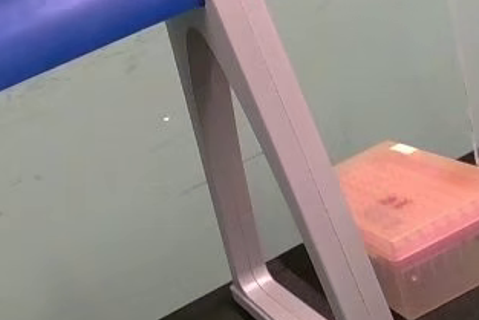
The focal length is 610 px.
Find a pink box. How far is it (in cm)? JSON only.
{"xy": [426, 222], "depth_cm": 29.6}
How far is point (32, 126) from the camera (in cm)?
62.2
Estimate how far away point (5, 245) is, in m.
0.660
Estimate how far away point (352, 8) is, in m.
0.691
